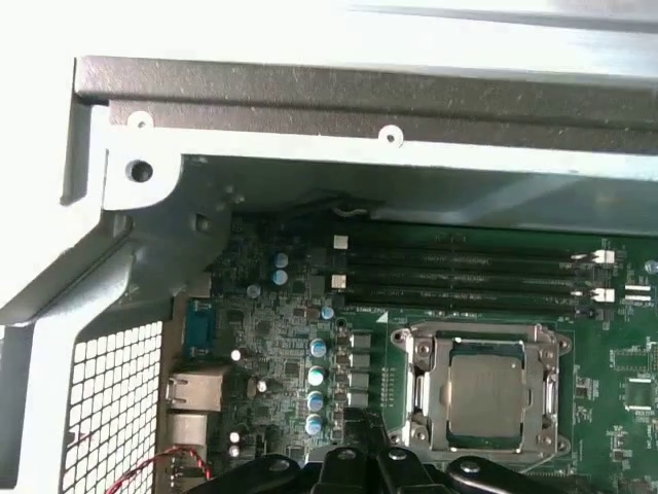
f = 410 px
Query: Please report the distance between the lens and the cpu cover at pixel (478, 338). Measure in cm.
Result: around 22.4 centimeters
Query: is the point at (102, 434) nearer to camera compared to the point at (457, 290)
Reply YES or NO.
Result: YES
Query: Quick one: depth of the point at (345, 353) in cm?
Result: around 22.4 centimeters
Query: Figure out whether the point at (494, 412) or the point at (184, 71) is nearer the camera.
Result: the point at (184, 71)
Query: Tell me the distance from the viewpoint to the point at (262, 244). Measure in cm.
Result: around 22.8 centimeters
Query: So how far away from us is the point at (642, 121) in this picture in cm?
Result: around 8.2 centimeters
